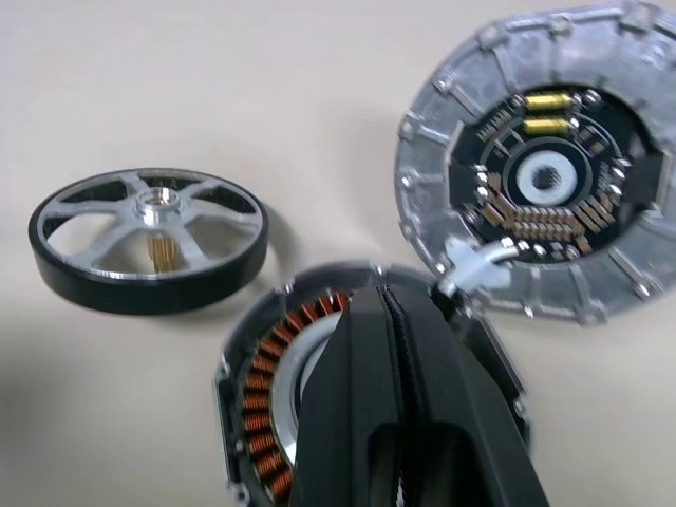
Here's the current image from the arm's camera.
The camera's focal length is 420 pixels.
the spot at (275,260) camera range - 0.17m
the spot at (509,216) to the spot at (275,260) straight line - 0.09m
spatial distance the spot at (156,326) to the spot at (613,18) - 0.17m
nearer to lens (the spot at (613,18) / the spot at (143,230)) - the spot at (613,18)
